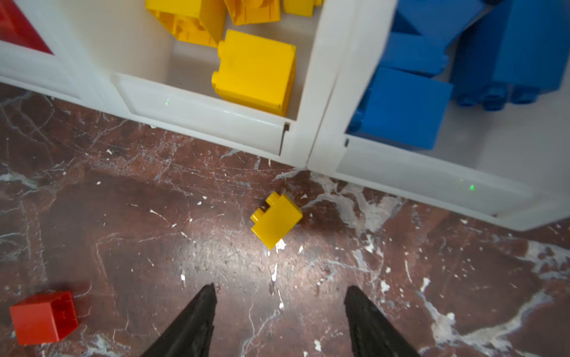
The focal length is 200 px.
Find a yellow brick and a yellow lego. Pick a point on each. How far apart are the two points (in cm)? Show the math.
Yellow brick: pixel (266, 14), depth ≈ 12.6 cm
Yellow lego: pixel (276, 221), depth ≈ 13.5 cm
Difference in the image plane ≈ 12.3 cm
Depth difference = 13.5 - 12.6 = 0.9 cm
Distance = √(difference in the image plane² + depth difference²) = √(12.3² + 0.9²) = 12.3 cm
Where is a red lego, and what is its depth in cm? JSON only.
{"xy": [44, 316], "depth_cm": 15.9}
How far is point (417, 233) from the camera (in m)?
0.143
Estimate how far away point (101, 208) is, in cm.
16.3
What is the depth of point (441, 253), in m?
0.142
